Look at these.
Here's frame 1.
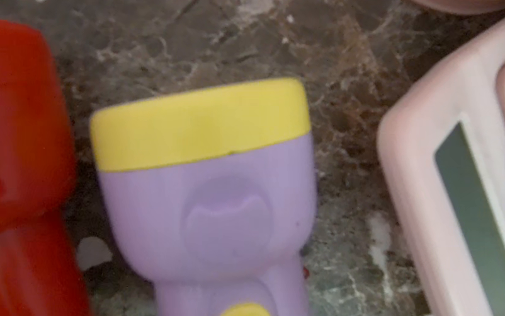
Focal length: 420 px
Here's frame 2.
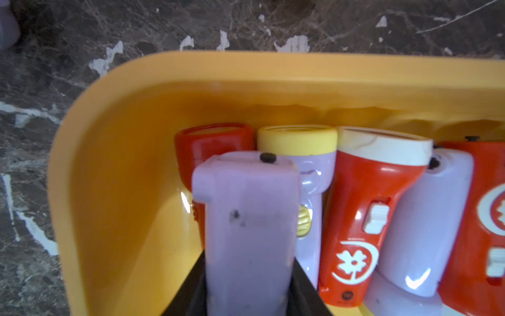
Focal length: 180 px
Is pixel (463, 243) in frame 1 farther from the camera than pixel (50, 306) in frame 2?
No
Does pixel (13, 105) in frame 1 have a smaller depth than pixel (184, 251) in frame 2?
Yes
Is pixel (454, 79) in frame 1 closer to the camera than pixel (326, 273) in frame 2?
Yes
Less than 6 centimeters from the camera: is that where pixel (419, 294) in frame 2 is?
No
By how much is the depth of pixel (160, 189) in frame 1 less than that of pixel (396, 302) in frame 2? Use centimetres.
4.0 centimeters
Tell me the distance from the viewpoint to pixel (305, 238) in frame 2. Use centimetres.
10.2 centimeters
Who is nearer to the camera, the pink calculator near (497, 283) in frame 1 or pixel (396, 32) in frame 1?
The pink calculator near (497, 283) in frame 1
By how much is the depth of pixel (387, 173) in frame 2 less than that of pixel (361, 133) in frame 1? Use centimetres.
3.4 centimeters
